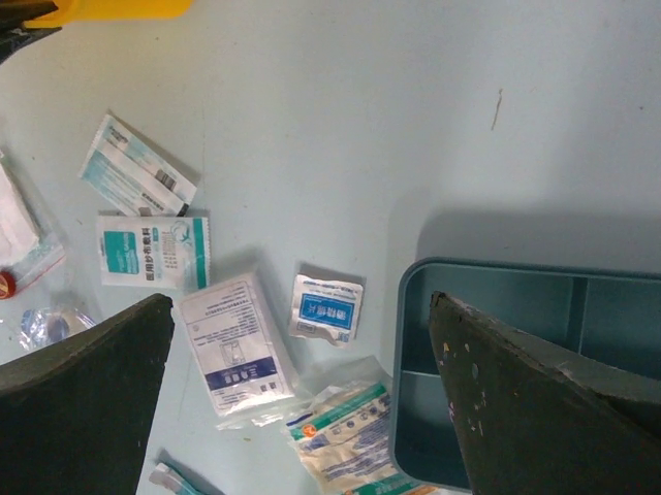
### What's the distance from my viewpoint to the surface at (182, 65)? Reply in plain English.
0.326 m from the camera.

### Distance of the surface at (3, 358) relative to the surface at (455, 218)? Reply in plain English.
Close to 0.434 m.

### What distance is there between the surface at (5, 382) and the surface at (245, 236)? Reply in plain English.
Just about 0.267 m.

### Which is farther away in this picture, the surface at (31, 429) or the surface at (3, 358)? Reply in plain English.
I think the surface at (3, 358).

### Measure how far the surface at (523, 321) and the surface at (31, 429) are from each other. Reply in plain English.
Estimated: 0.290 m.

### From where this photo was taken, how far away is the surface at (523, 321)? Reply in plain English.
Estimated at 0.299 m.

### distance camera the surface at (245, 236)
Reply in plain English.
Looks like 0.335 m.

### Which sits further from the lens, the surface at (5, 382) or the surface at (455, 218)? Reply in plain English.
The surface at (455, 218) is the more distant one.

